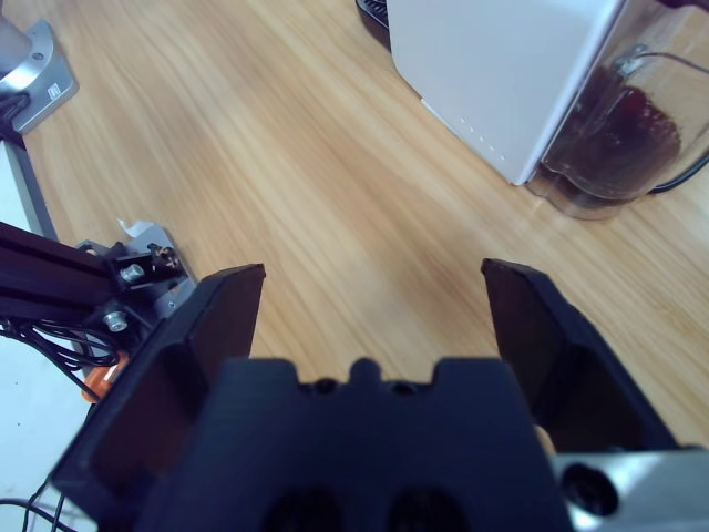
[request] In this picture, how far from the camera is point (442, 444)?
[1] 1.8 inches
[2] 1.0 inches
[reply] 1
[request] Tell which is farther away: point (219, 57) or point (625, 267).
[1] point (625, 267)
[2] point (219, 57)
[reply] 2
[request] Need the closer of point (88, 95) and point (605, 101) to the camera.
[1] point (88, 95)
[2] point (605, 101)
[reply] 2
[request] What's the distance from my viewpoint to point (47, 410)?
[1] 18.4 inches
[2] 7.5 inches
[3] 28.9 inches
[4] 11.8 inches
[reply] 4
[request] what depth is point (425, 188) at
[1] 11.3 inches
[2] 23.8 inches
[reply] 1
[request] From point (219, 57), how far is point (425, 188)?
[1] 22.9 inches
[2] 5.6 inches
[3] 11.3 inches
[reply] 3
